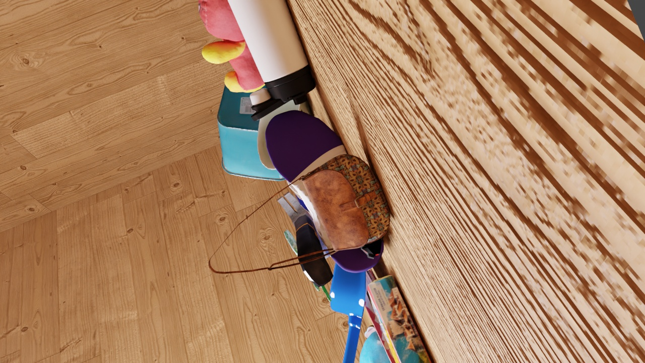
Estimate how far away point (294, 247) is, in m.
0.668
